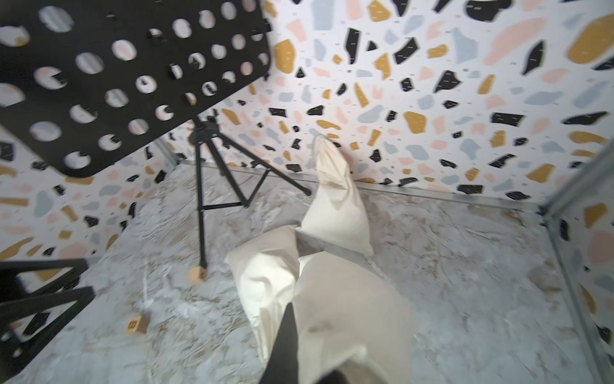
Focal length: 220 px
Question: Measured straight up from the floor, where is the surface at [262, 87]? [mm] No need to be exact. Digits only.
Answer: 260

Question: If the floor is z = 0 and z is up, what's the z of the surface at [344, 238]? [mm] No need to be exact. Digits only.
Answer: 48

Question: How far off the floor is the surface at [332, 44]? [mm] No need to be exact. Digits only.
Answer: 339

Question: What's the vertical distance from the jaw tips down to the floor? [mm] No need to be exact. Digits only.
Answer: 398

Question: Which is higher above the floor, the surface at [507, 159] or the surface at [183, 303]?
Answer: surface at [507, 159]

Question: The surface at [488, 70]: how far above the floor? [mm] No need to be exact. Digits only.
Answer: 285

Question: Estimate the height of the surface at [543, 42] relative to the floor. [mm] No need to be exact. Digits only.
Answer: 323

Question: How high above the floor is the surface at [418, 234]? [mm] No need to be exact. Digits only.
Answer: 0

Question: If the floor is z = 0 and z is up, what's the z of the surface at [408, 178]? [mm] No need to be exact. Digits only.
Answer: 18

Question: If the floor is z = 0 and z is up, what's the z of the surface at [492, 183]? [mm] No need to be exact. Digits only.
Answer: 37

